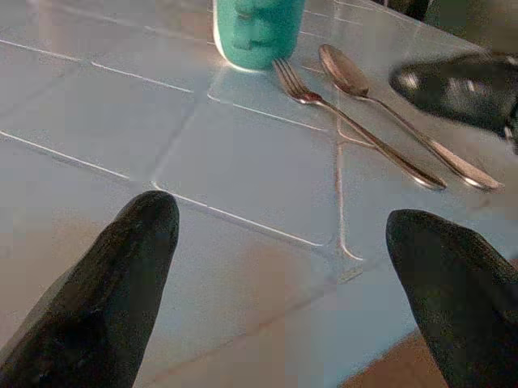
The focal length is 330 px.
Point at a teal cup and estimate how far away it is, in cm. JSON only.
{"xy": [256, 31], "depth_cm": 26.4}
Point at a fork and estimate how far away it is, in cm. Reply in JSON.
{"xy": [294, 86], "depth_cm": 28.1}
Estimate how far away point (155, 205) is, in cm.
9.0
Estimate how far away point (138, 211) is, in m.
0.085
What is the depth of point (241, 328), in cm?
13.2
